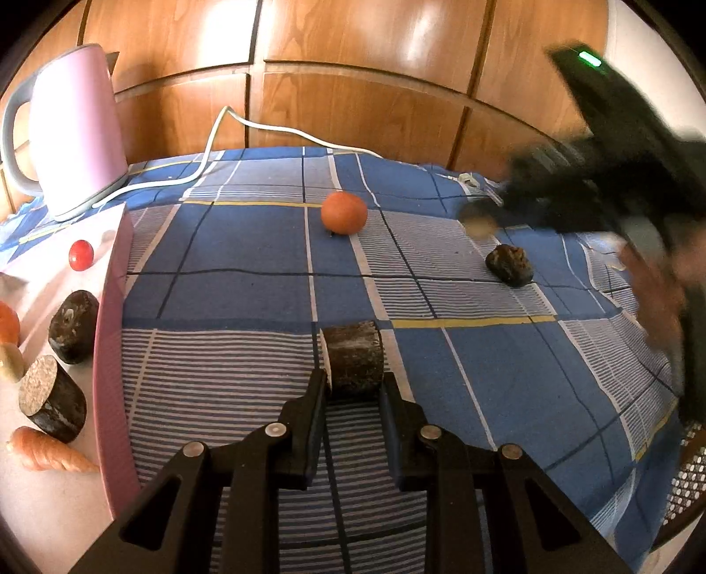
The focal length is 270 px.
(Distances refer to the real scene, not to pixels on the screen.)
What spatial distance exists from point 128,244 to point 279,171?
0.214m

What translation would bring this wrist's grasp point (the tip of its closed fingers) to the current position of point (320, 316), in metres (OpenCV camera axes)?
(-0.017, -0.030, 0.025)

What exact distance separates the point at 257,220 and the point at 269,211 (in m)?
0.020

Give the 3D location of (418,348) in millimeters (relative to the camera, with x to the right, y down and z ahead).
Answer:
(38, 23, 149)

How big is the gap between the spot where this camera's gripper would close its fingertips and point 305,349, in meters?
0.028

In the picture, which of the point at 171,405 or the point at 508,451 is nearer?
the point at 508,451

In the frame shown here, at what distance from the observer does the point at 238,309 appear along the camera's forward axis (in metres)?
0.148

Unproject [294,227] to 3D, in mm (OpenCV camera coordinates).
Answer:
(-49, -69, 222)

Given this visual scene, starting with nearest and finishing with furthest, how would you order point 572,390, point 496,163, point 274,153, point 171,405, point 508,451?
point 508,451 → point 171,405 → point 572,390 → point 274,153 → point 496,163

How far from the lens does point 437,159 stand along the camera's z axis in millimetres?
457

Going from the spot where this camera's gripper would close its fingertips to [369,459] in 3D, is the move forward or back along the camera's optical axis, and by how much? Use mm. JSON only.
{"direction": "back", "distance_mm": 31}

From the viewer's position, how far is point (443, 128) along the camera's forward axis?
1.343 ft

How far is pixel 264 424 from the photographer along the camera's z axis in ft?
0.342

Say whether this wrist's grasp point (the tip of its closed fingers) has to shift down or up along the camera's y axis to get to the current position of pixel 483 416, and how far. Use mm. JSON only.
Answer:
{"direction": "down", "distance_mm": 22}

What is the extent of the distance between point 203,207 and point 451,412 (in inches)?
10.38

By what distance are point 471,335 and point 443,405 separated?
59 millimetres

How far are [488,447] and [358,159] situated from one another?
1.215ft

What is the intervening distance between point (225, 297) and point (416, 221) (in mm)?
203

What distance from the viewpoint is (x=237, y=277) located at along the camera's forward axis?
0.167 meters

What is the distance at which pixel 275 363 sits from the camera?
0.128 meters

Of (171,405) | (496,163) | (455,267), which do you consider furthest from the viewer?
(496,163)

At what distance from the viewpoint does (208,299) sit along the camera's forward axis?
0.148m

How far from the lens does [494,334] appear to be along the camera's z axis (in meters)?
0.168

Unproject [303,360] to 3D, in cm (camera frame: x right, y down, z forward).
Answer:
(-2.3, 2.6, 13.2)

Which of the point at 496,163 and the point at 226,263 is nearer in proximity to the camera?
the point at 226,263

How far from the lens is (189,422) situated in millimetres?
96
